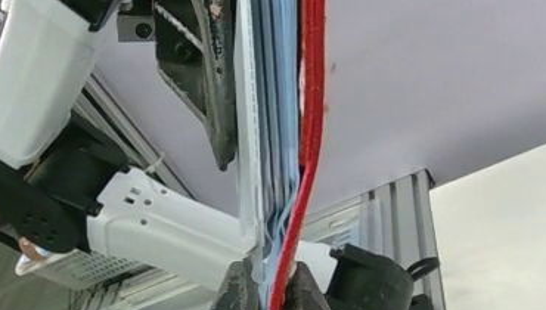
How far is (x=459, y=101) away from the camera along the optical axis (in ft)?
2.423

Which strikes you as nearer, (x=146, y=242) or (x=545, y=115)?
(x=146, y=242)

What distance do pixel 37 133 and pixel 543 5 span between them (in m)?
0.513

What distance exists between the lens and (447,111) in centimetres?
74.8

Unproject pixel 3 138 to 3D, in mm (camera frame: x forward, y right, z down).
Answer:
(464, -194, -12)

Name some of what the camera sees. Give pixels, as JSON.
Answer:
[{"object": "cards", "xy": [266, 67]}]

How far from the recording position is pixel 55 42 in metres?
0.391

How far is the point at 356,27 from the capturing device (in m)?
0.707

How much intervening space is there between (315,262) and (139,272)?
56.8 centimetres

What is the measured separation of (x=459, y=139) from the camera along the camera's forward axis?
766mm

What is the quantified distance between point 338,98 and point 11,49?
0.428 meters

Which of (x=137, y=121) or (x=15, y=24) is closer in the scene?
(x=15, y=24)

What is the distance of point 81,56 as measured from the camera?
15.88 inches

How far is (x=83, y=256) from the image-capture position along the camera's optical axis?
96.8cm

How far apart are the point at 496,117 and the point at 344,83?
0.594 ft

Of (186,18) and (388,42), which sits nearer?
(186,18)

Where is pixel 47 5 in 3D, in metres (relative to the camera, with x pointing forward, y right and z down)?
(0.366, -0.126, -0.084)

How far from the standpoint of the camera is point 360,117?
30.25 inches
